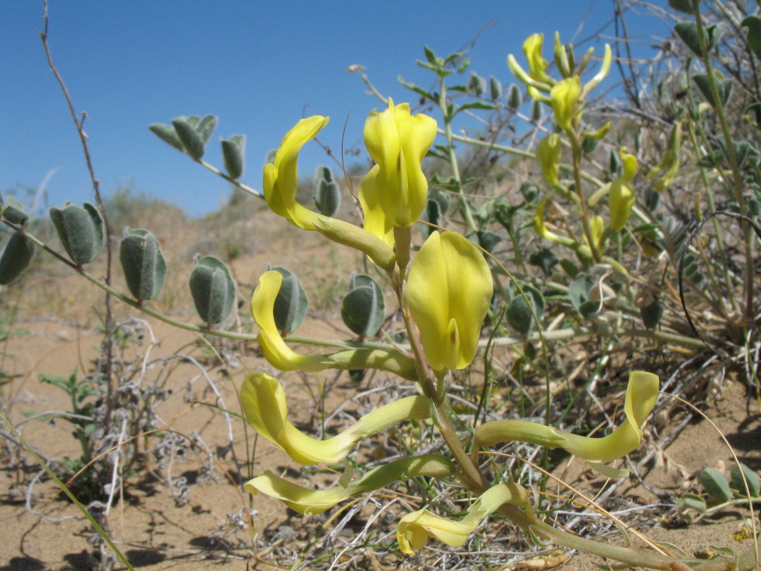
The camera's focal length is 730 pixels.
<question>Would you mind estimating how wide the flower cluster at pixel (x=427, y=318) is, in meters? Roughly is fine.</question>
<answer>0.06</answer>
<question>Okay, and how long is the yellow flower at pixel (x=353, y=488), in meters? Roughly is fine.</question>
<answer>0.03</answer>
